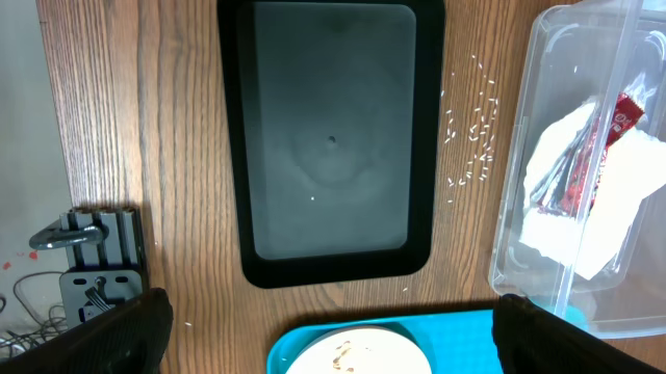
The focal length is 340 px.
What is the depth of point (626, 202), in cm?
38.2
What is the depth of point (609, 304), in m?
0.433
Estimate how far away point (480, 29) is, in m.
0.332
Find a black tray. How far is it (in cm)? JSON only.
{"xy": [331, 62], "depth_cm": 31.6}
